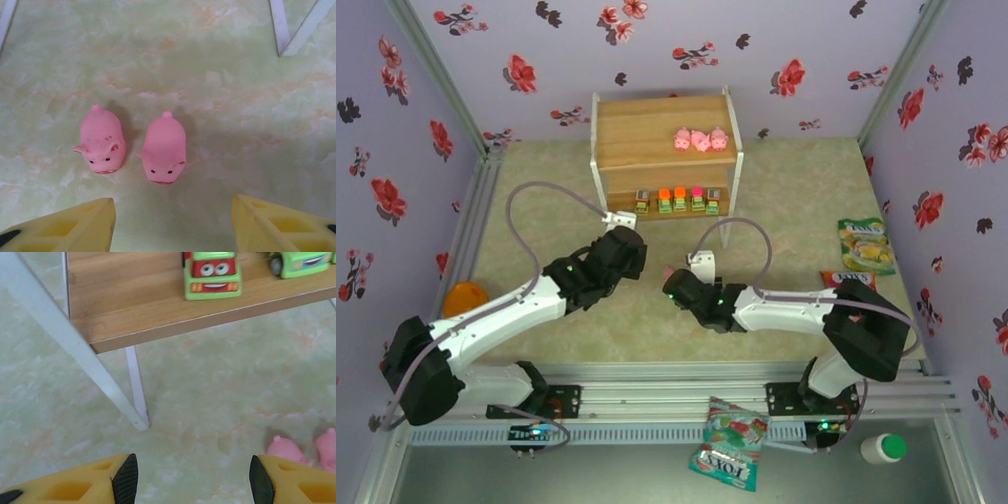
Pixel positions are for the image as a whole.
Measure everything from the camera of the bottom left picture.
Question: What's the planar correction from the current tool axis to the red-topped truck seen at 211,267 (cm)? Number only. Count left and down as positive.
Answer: -0.7, -5.8

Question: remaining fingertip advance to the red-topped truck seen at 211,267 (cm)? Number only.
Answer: 6.3

